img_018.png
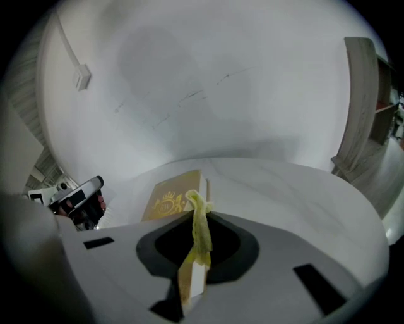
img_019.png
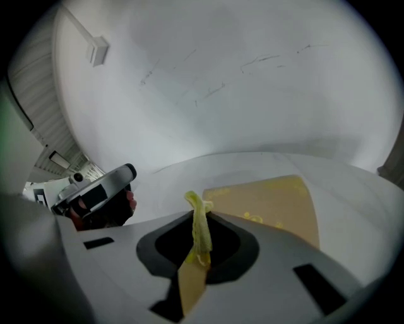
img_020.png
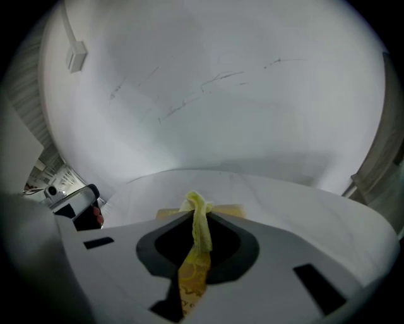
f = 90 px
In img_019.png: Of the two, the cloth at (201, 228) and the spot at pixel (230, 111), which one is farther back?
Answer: The spot at pixel (230, 111).
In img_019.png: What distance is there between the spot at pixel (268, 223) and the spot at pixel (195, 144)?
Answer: Around 0.298 m.
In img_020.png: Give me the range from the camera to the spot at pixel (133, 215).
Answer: Around 0.257 m.
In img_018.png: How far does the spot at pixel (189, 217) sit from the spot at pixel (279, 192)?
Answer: Around 0.149 m.
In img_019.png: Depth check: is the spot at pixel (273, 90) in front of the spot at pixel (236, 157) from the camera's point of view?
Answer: Yep.
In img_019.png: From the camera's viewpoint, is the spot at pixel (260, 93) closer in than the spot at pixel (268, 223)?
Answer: Nope.
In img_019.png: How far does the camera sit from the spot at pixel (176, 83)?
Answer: Around 0.197 m.
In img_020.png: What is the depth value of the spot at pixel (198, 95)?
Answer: Around 0.174 m.
